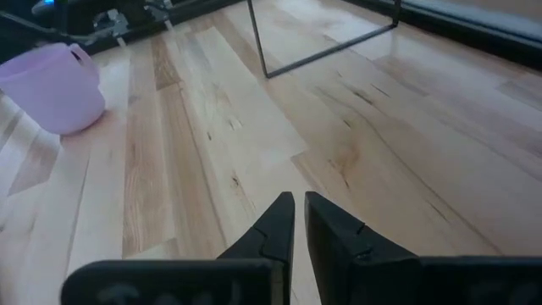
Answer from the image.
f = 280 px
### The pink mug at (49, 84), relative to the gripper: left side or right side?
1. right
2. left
2. left

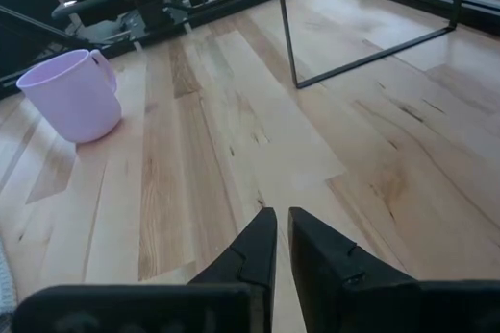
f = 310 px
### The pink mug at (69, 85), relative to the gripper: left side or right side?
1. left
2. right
1. left

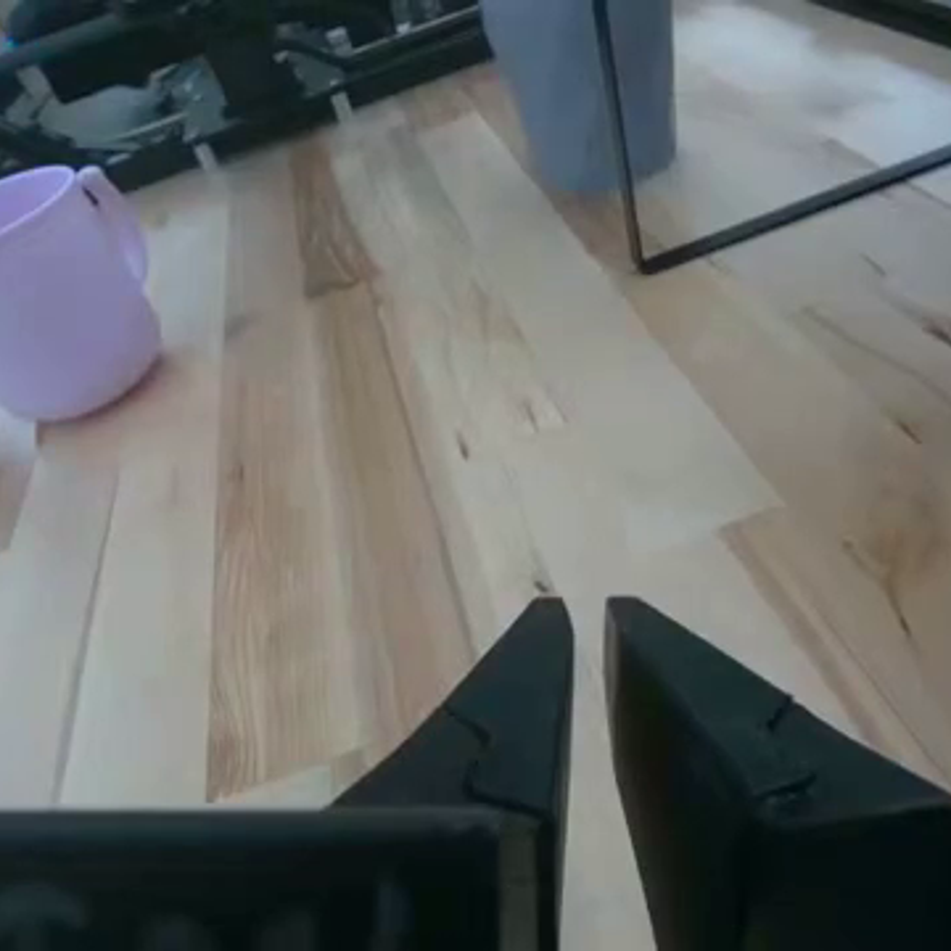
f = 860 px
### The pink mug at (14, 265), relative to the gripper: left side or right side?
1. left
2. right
1. left

